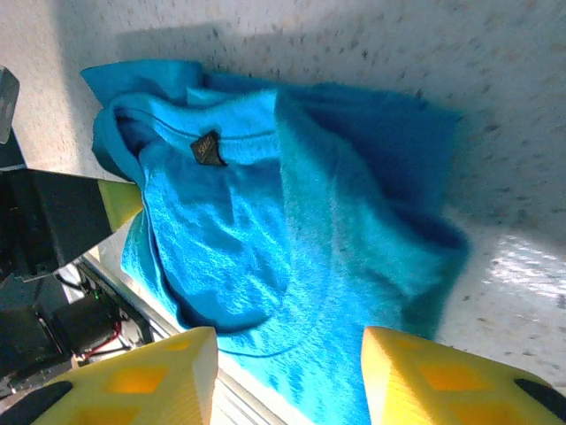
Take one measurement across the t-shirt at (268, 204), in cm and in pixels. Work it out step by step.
Physical span ≈ 13.5 cm
Endpoints: (244, 368), (286, 84)
Span in pixels = √((286 − 244)² + (368 − 84)²) = 287 px
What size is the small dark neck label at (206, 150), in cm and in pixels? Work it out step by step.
Physical span ≈ 1.3 cm
Endpoints: (203, 135), (210, 165)
Span in pixels = √((210 − 203)² + (165 − 135)²) = 31 px
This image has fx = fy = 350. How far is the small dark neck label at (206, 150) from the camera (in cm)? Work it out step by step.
Depth = focal length × physical span ÷ span in pixels = 350 × 1.3 ÷ 31 = 14.7 cm
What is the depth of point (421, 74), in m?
0.11
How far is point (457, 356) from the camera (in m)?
0.07
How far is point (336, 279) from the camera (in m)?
0.12
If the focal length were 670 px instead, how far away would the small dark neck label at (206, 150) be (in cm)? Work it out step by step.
Depth = focal length × physical span ÷ span in pixels = 670 × 1.3 ÷ 31 = 28.1 cm
